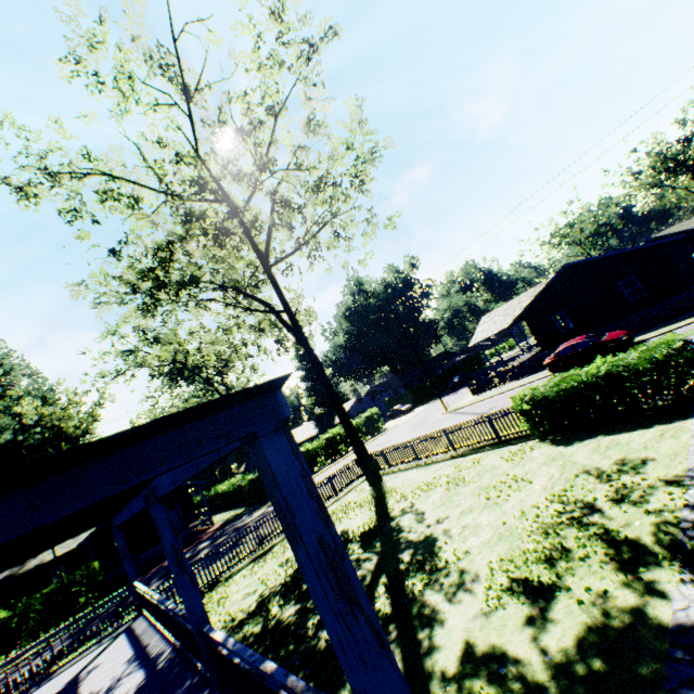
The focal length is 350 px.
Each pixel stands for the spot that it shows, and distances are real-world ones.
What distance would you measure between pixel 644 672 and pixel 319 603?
440 centimetres

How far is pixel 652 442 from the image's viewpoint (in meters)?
8.66

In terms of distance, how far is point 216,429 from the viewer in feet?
6.88

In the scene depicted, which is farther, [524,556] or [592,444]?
[592,444]

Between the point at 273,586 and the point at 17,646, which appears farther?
the point at 17,646

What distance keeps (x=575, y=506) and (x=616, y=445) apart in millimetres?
3102

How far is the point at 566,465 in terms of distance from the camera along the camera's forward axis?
976 centimetres

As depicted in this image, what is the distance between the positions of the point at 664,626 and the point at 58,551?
44.8 meters

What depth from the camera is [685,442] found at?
26.0 ft

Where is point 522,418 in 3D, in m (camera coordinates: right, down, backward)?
(6.82, 2.77, -13.52)

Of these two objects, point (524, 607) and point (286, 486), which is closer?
point (286, 486)

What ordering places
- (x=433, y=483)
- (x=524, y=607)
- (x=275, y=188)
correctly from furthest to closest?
(x=275, y=188), (x=433, y=483), (x=524, y=607)

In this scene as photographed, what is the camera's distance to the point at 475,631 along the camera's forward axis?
5641 millimetres

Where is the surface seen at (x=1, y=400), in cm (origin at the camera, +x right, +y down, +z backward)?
(-4501, 699, -4522)

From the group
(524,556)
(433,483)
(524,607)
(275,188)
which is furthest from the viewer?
(275,188)

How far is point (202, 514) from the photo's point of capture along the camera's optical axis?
3638 cm

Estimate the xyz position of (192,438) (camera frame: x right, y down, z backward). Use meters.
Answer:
(-0.89, 0.53, -2.00)

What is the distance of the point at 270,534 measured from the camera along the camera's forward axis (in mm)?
17625

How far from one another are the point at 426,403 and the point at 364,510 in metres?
37.8

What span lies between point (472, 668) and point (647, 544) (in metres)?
3.44

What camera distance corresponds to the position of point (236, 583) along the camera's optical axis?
13844 millimetres

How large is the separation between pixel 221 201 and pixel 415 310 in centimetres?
5834

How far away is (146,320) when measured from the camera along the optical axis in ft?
134
